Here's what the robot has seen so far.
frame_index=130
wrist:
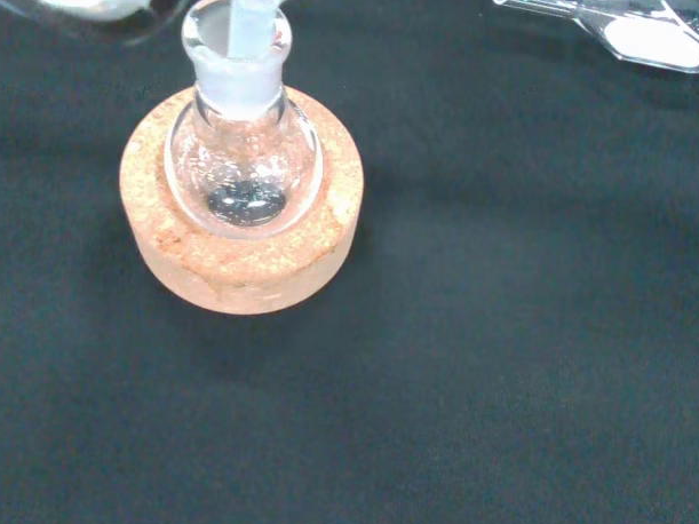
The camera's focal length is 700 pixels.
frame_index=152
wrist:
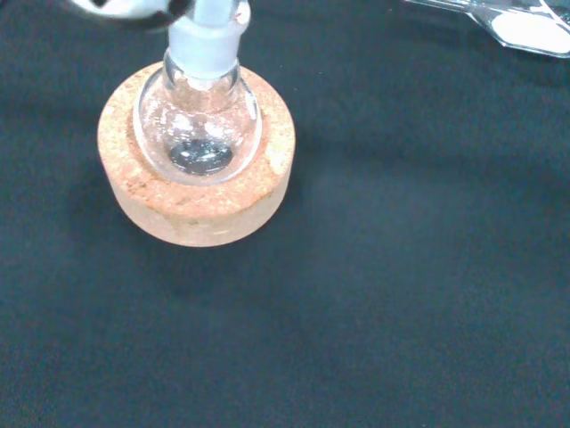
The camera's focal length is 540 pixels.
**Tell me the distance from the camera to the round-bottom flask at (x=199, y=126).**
0.204 m

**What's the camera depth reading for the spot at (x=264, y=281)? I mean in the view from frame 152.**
0.225 m

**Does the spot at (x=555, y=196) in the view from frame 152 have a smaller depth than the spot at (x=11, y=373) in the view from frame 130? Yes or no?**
no

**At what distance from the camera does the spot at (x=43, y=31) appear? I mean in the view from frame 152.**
0.269 m

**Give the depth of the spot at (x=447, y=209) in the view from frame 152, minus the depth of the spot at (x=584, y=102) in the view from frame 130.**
-0.048 m

